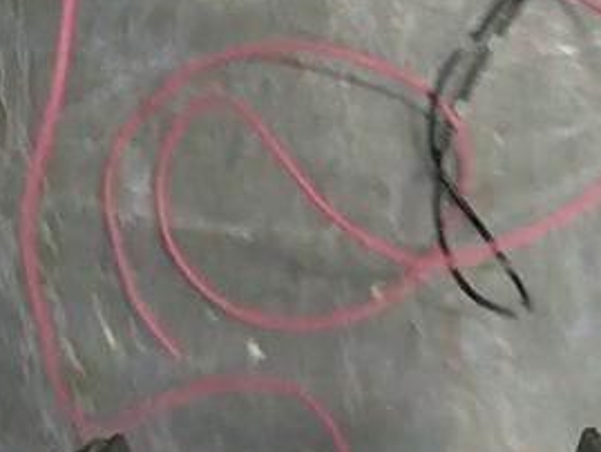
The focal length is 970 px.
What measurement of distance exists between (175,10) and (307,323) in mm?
62

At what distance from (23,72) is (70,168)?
1.9 cm

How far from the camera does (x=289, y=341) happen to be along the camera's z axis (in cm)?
18.6

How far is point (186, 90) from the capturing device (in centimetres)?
18.2

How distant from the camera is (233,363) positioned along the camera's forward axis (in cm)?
18.6

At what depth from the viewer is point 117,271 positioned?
0.600 ft

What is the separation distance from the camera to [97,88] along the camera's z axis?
181 millimetres

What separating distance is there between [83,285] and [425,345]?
66mm

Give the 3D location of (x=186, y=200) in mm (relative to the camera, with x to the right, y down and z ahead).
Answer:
(-21, -4, 183)

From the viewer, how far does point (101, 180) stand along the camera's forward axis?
0.596ft

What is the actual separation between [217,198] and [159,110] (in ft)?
0.062

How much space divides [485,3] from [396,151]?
0.032 metres

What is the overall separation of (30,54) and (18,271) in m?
0.039

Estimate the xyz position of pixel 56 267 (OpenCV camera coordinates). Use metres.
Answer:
(-0.045, 0.008, 0.182)

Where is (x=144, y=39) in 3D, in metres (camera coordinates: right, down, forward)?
(-0.028, -0.033, 0.181)

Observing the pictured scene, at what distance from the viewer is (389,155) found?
0.186 metres

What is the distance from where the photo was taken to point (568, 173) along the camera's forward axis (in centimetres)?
18.9

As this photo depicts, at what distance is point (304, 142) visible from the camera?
0.604ft
